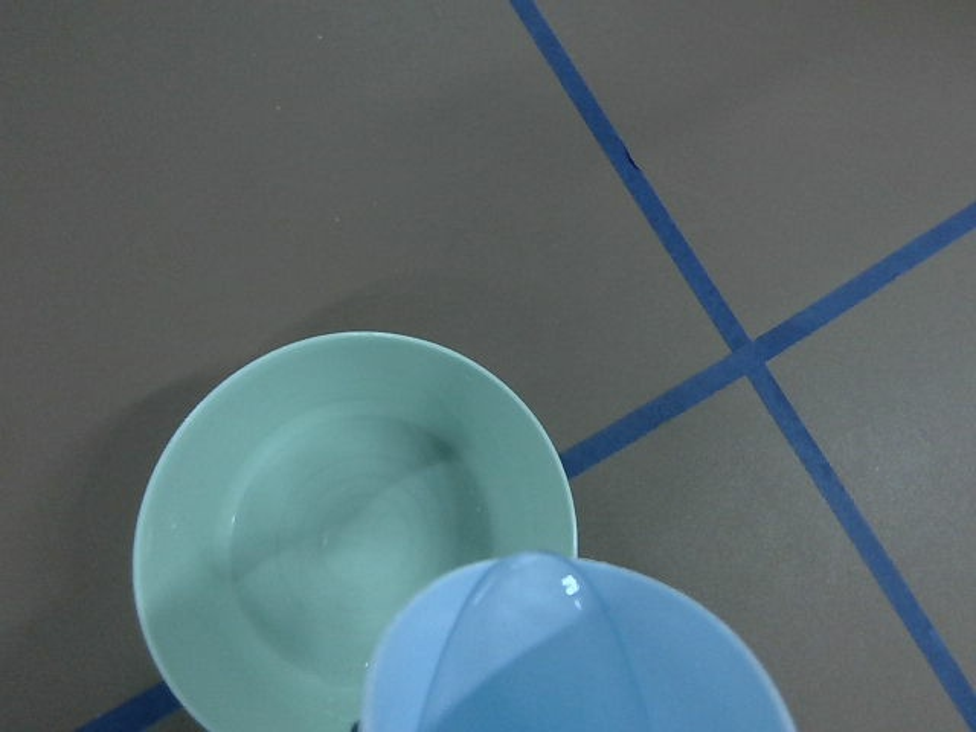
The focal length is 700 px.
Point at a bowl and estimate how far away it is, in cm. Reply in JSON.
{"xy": [357, 465], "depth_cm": 23.9}
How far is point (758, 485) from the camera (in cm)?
26.6
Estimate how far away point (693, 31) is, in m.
0.32
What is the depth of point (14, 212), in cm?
24.3
